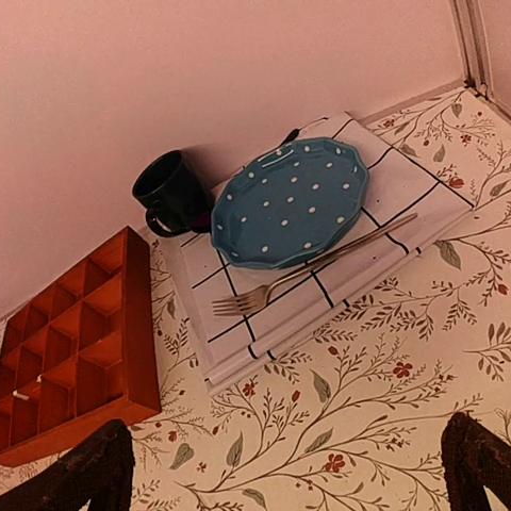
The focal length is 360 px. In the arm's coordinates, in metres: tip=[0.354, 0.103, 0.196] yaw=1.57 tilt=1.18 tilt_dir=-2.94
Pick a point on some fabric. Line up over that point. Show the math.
Fabric: pixel (234, 345)
Going straight down, the gripper lands at: (399, 471)
Gap right in the image ≈ -0.140 m
Gap up in the image ≈ 0.135 m
Image right, in the arm's axes = (cos(yaw), sin(yaw)) = (cos(1.57), sin(1.57)) = (0.001, 1.000)
Image up, in the arm's axes = (-sin(yaw), cos(yaw)) = (-1.000, 0.001)
Move = gap right × image right + gap up × image up = -0.140 × (0.001, 1.000) + 0.135 × (-1.000, 0.001) = (-0.135, -0.140) m
Goal = tip + move = (0.354, 0.103) + (-0.135, -0.140) = (0.219, -0.037) m
Distance to move = √((-0.135)² + (-0.140)²) = 0.194 m
Lined up before the move (within 0.02 m)? 0.194 ≥ 0.02, so no
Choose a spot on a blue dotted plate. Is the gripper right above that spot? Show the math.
Blue dotted plate: pixel (292, 204)
Going straight down, the gripper lands at: (399, 471)
Gap right in the image ≈ -0.068 m
Gap up in the image ≈ 0.291 m
Image right, in the arm's axes = (cos(yaw), sin(yaw)) = (cos(1.57), sin(1.57)) = (0.001, 1.000)
Image up, in the arm's axes = (-sin(yaw), cos(yaw)) = (-1.000, 0.001)
Move = gap right × image right + gap up × image up = -0.068 × (0.001, 1.000) + 0.291 × (-1.000, 0.001) = (-0.291, -0.068) m
Goal = tip + move = (0.354, 0.103) + (-0.291, -0.068) = (0.063, 0.035) m
Distance to move = √((-0.291)² + (-0.068)²) = 0.299 m
Lined up (within 0.02 m)? 0.299 ≥ 0.02, so no
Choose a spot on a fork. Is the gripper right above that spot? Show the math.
Fork: pixel (251, 302)
Going straight down, the gripper lands at: (399, 471)
Gap right in the image ≈ -0.122 m
Gap up in the image ≈ 0.180 m
Image right, in the arm's axes = (cos(yaw), sin(yaw)) = (cos(1.57), sin(1.57)) = (0.001, 1.000)
Image up, in the arm's axes = (-sin(yaw), cos(yaw)) = (-1.000, 0.001)
Move = gap right × image right + gap up × image up = -0.122 × (0.001, 1.000) + 0.180 × (-1.000, 0.001) = (-0.180, -0.122) m
Goal = tip + move = (0.354, 0.103) + (-0.180, -0.122) = (0.174, -0.019) m
Distance to move = √((-0.180)² + (-0.122)²) = 0.217 m
Lined up (within 0.02 m)? 0.217 ≥ 0.02, so no
